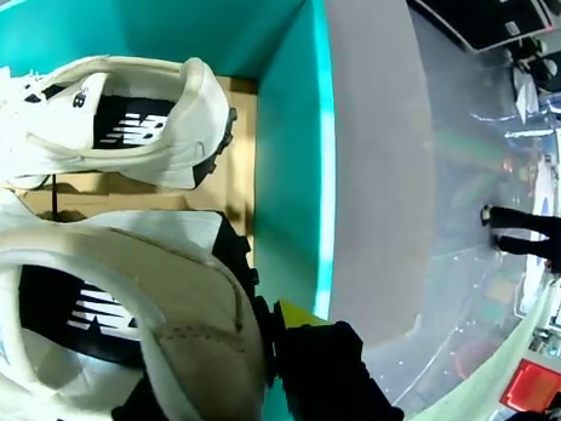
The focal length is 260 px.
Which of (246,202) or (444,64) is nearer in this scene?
(246,202)

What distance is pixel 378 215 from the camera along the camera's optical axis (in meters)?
0.316

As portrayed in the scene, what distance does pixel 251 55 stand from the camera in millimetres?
194

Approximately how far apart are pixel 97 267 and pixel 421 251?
0.403 metres

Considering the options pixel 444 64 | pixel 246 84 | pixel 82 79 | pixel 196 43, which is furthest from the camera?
pixel 444 64

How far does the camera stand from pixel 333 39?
27.9 cm

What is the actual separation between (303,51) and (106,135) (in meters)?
0.160

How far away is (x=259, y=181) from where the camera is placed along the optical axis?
0.232 metres

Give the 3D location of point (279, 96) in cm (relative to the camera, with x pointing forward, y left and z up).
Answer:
(18.2, 0.0, 8.6)

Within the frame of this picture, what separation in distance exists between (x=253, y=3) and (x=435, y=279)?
6.124 ft

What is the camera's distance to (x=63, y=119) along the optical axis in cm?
11.4

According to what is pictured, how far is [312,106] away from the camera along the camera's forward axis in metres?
0.132

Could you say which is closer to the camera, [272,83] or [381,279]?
[272,83]

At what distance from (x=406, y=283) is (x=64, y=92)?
0.454 metres

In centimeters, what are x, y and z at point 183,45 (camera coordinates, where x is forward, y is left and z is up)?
(16.9, 7.8, 13.6)

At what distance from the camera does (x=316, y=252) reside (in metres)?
0.130

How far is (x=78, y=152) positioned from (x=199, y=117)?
0.079 metres

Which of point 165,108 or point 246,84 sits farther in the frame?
point 246,84

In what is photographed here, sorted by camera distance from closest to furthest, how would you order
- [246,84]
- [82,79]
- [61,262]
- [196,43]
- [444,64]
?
[61,262], [82,79], [196,43], [246,84], [444,64]

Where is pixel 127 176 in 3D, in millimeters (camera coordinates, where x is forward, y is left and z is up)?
(191, 130, 29)

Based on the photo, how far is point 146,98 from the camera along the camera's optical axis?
0.567ft

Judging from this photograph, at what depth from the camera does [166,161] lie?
15.3 centimetres

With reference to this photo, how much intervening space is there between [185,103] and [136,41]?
0.381 ft
